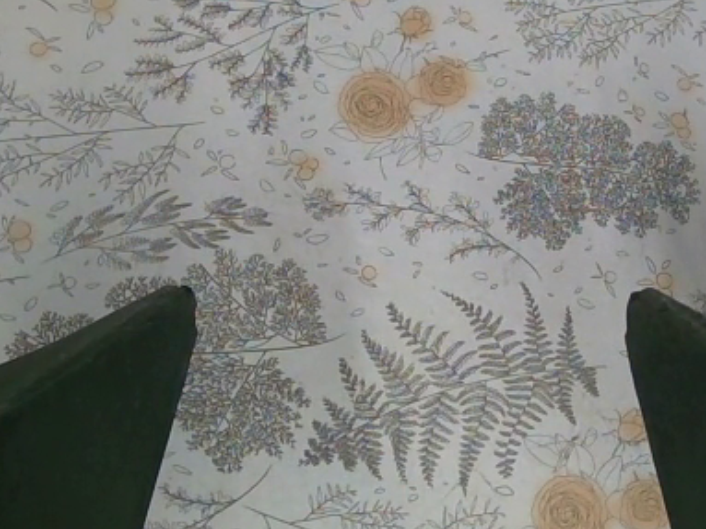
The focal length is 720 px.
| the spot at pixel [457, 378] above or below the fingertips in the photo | below |
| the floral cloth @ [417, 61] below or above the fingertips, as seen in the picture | above |
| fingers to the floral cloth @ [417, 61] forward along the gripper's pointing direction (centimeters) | 24.4 |
